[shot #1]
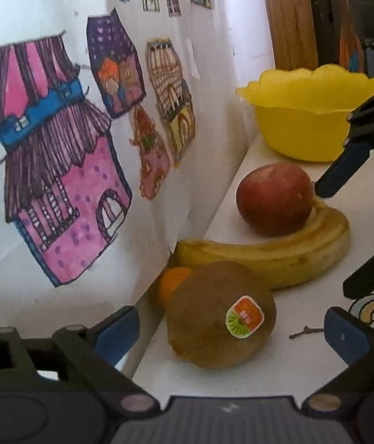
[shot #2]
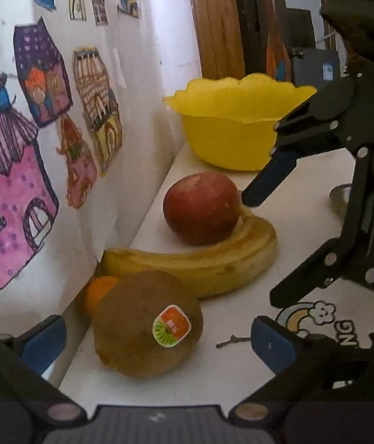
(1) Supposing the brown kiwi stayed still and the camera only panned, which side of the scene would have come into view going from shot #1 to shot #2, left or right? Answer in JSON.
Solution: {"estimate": "right"}
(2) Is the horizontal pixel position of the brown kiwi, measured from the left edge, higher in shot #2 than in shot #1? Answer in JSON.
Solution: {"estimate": "no"}
